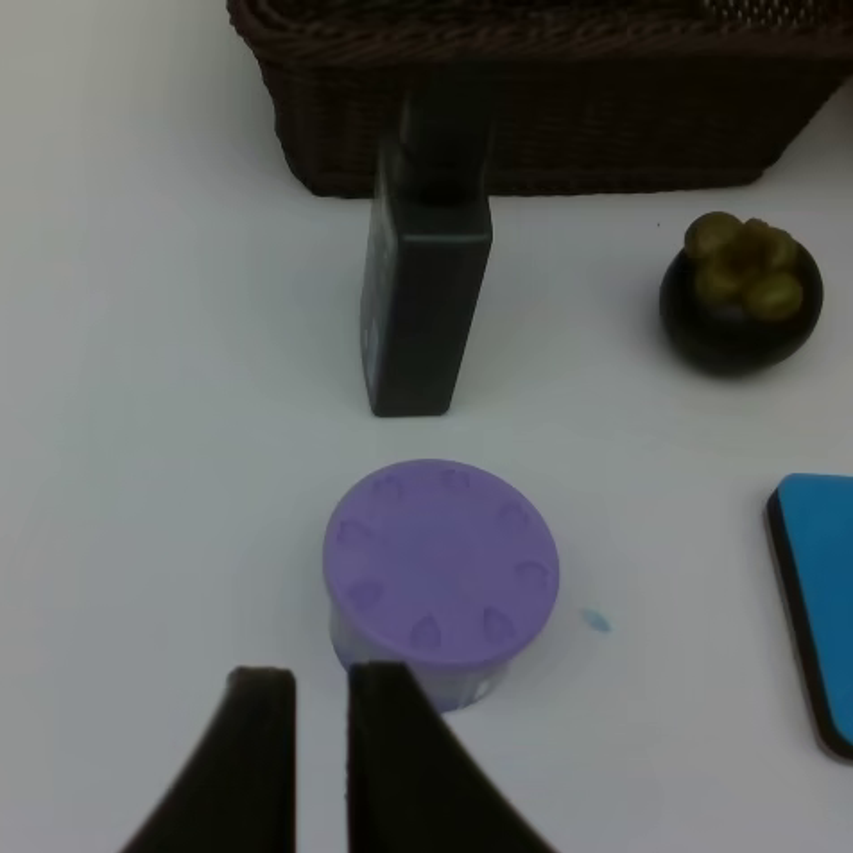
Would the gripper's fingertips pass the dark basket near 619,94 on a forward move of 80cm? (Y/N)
Y.
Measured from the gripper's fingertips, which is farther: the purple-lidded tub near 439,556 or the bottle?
The bottle.
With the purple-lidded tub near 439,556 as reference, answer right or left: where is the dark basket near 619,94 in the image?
Right.
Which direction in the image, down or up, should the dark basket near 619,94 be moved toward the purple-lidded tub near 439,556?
Down.
